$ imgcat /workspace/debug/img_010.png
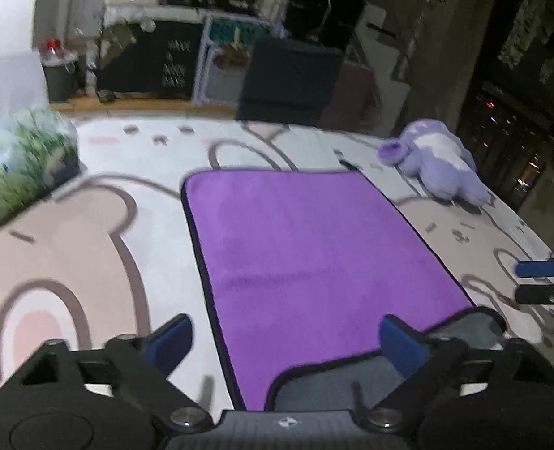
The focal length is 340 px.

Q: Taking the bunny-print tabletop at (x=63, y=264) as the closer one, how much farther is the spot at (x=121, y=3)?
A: 1.20 meters
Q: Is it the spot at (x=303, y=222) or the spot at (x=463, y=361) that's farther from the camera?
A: the spot at (x=303, y=222)
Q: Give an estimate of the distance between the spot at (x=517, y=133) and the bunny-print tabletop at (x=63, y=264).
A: 3.17 meters
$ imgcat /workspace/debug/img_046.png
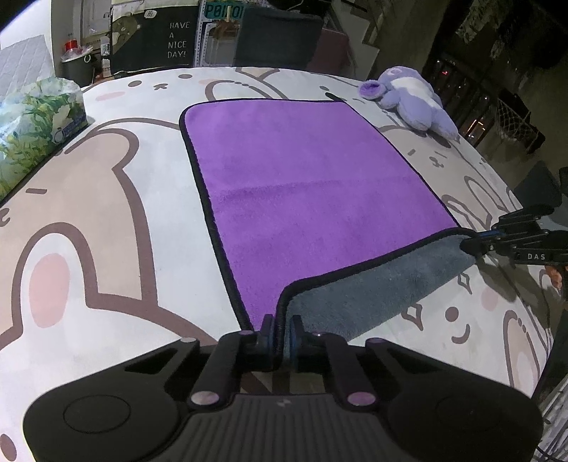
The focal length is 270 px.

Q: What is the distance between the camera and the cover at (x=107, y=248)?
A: 0.17 meters
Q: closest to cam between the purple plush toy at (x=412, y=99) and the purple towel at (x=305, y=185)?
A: the purple towel
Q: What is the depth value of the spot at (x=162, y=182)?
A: 0.22 meters
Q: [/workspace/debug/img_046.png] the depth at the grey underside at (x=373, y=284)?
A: 0.20 meters
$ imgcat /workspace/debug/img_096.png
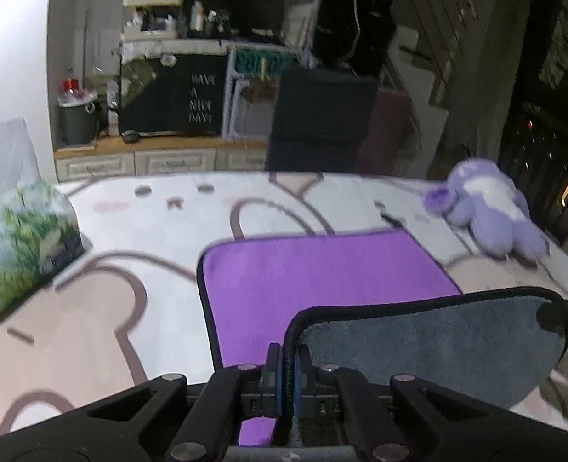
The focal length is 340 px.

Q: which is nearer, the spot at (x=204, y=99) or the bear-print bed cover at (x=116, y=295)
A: the bear-print bed cover at (x=116, y=295)
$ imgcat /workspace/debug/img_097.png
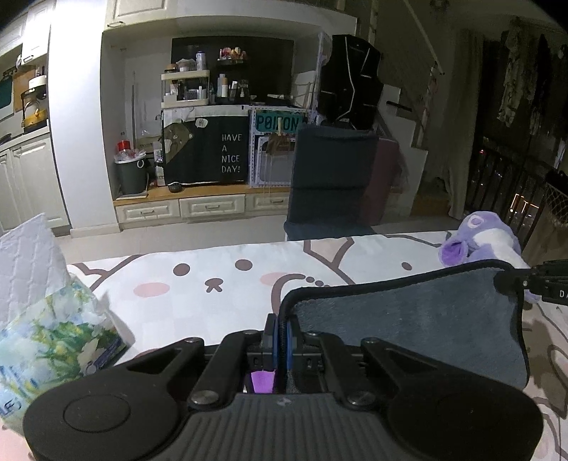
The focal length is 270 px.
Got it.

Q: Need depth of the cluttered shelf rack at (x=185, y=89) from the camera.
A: 1.44 meters
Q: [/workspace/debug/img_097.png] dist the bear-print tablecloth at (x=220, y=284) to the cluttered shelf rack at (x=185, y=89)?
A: 1.72 meters
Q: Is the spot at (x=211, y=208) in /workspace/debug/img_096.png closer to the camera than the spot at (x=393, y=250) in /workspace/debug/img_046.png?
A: no
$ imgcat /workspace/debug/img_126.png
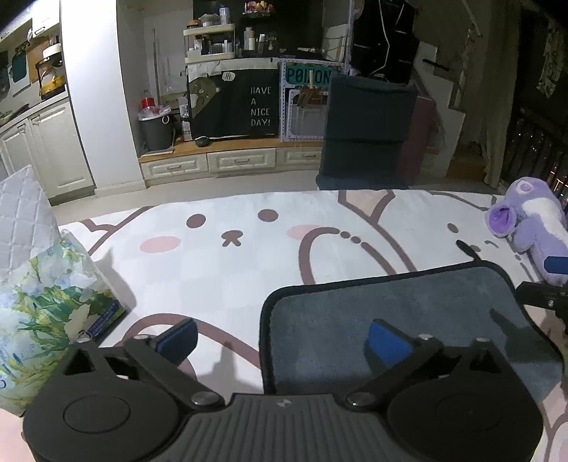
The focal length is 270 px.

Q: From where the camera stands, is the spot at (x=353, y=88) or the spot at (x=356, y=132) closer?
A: the spot at (x=353, y=88)
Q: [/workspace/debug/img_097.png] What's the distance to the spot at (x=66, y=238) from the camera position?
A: 1.63 meters
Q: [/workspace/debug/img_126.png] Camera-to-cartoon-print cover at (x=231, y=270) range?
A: 0.26 meters
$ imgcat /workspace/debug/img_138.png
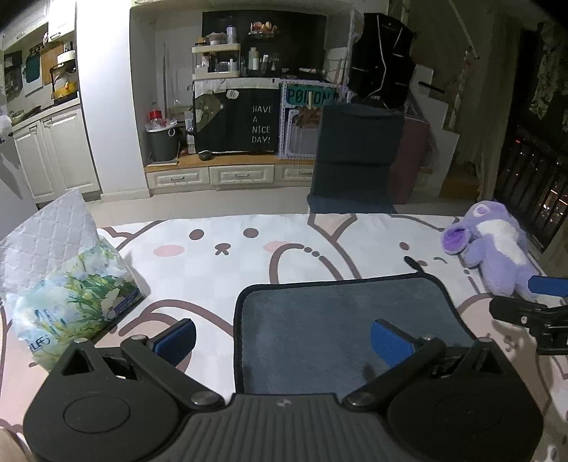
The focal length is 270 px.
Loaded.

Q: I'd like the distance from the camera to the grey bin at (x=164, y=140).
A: 1.68 meters
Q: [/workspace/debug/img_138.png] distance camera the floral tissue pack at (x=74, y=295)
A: 0.22 meters
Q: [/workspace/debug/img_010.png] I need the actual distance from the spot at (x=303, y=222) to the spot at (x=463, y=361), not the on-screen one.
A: 0.30 meters
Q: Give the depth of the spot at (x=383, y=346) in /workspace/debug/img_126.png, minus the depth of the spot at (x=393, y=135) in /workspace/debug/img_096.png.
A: -1.91 meters
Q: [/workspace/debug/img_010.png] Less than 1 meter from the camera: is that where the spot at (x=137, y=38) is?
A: no
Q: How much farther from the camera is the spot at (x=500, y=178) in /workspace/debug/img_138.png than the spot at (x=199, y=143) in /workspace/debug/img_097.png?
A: 0.45 meters
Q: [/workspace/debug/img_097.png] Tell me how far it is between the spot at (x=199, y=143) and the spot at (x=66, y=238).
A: 1.35 meters
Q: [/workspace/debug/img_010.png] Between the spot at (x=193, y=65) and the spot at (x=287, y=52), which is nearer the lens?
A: the spot at (x=287, y=52)
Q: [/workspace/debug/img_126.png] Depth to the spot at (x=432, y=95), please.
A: 1.52 meters
